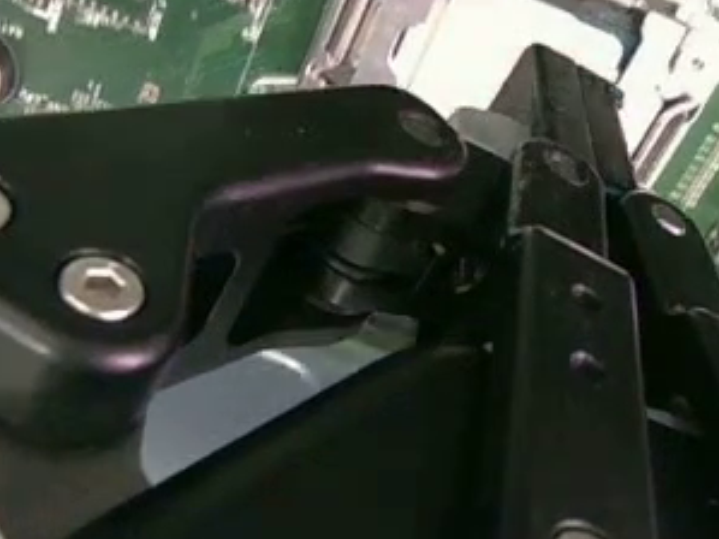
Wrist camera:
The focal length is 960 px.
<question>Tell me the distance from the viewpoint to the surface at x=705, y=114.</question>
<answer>20.9 centimetres</answer>
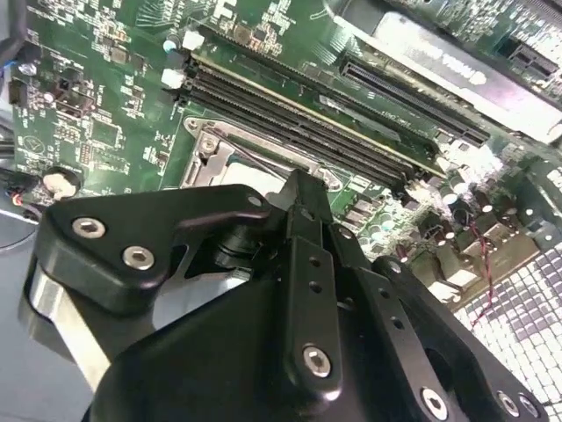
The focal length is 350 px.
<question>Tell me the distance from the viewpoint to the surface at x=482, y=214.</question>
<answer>23.1 centimetres</answer>
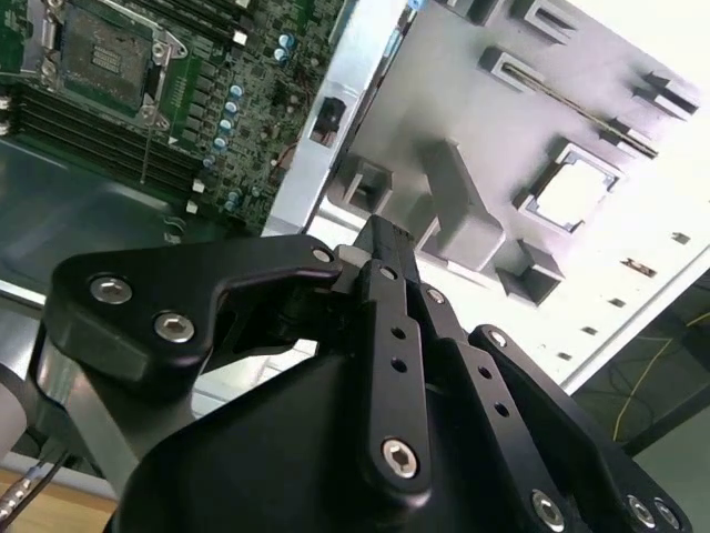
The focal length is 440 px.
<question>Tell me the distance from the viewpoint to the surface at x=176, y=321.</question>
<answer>7.4 centimetres</answer>
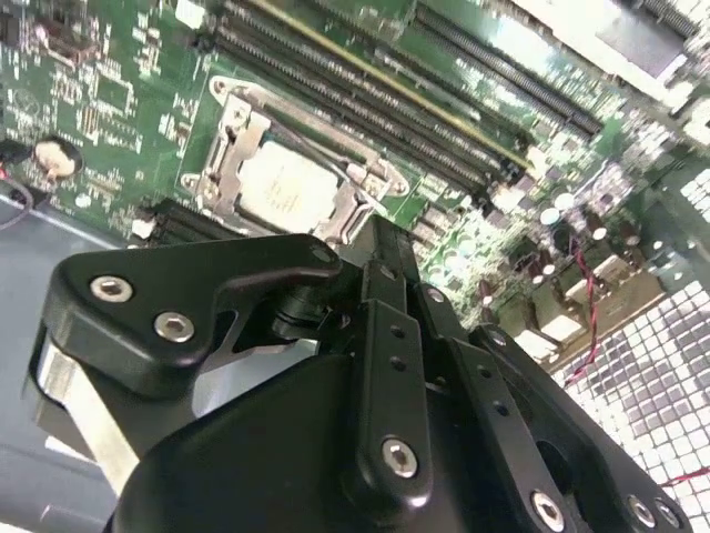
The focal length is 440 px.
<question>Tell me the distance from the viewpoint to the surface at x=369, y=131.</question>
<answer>19.8 centimetres</answer>
